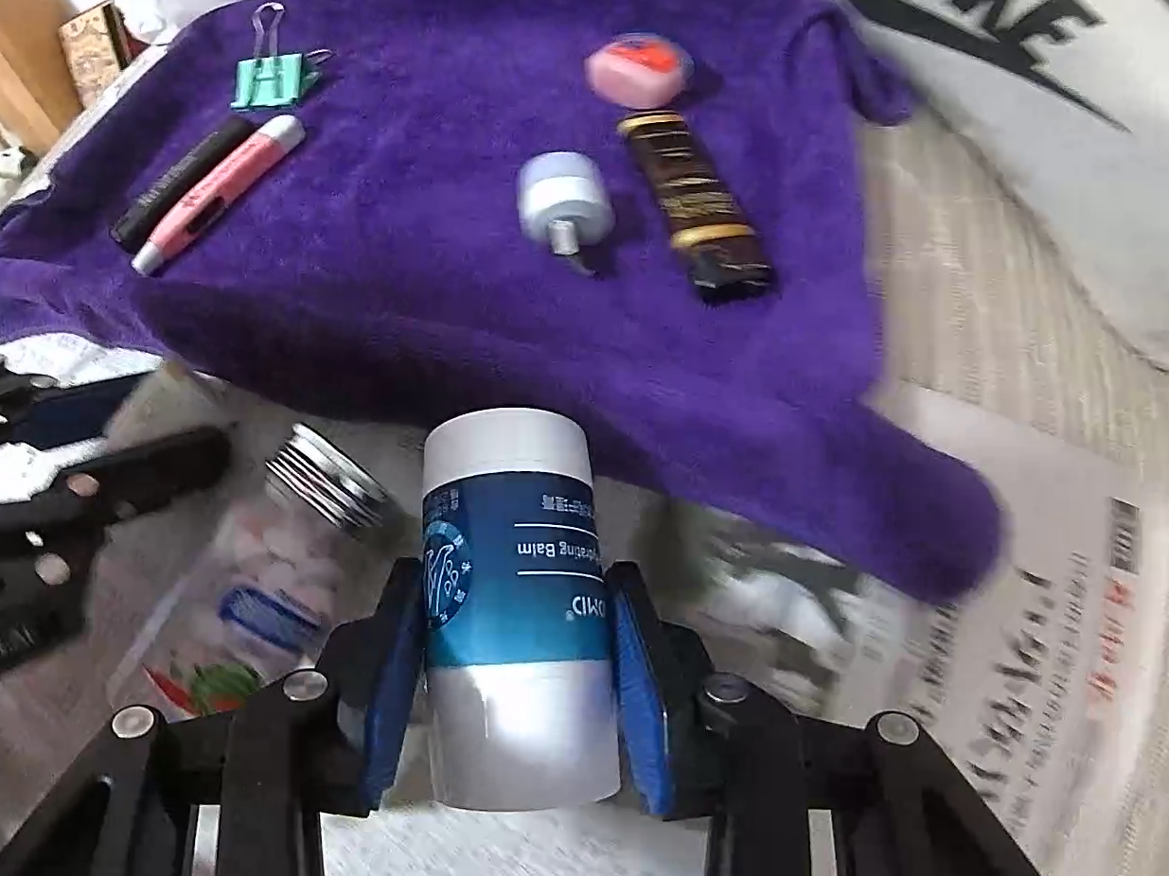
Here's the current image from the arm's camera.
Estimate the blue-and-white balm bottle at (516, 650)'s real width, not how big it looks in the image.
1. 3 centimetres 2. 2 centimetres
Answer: 1
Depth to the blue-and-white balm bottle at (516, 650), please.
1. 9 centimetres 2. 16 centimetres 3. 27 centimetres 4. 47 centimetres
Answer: 1
